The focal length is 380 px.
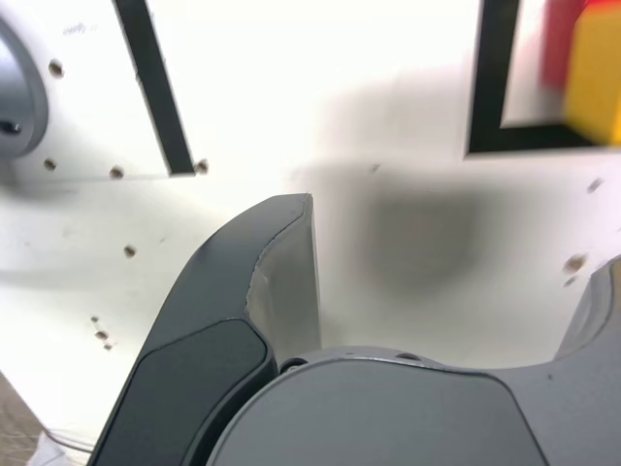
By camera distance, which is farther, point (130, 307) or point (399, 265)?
point (130, 307)

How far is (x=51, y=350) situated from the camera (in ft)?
1.272

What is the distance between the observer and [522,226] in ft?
0.776

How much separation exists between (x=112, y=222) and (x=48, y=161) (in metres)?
0.059

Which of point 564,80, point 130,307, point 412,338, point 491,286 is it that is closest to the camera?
point 564,80

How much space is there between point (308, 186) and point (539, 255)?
157mm

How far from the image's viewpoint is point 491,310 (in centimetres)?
27.4

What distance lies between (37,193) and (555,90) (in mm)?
345

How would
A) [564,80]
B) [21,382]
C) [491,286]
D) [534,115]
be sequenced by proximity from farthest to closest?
[21,382]
[491,286]
[534,115]
[564,80]

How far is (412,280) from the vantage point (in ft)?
0.889

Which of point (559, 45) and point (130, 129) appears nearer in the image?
point (559, 45)

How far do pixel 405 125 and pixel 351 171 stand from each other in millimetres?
41

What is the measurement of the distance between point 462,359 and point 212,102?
26.8cm

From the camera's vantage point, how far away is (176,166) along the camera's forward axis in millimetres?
252

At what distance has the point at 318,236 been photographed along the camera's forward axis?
0.867 feet

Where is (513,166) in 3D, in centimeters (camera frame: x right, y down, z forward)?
(12.0, -3.9, 21.8)

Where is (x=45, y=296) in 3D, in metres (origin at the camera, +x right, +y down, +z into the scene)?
(-0.240, 0.058, 0.343)

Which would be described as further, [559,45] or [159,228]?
[159,228]

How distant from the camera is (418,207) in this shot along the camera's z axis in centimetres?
24.1

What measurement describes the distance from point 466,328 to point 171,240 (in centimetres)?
23.3

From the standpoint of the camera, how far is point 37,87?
0.233 meters

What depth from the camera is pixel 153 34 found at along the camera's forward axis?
21.0 cm

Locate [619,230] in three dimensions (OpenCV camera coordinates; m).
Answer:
(0.190, -0.002, 0.228)
